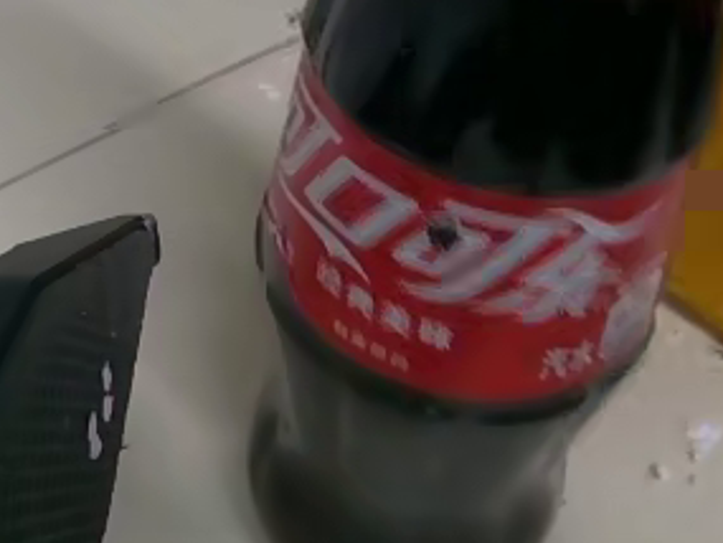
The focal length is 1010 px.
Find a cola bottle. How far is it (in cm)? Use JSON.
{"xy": [516, 16], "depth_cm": 9.9}
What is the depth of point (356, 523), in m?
0.16
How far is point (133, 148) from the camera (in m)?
0.24
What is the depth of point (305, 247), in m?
0.12
